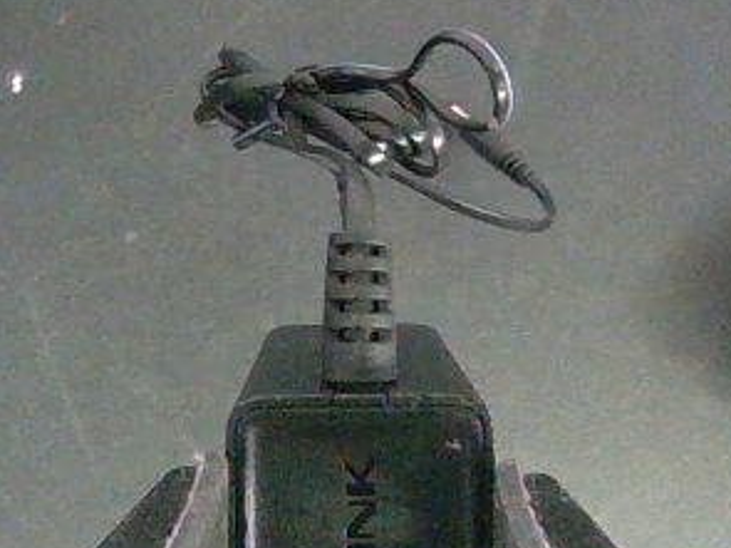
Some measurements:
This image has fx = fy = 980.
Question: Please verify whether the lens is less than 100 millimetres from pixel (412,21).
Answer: No

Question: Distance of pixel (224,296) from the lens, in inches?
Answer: Depth: 9.9 inches.

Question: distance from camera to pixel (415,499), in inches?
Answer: Depth: 3.6 inches.

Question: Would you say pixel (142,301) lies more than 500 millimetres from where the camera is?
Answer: No

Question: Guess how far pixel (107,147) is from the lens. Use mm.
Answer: Maybe 246 millimetres.

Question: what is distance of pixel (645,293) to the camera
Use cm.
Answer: Somewhere near 29.7 centimetres.

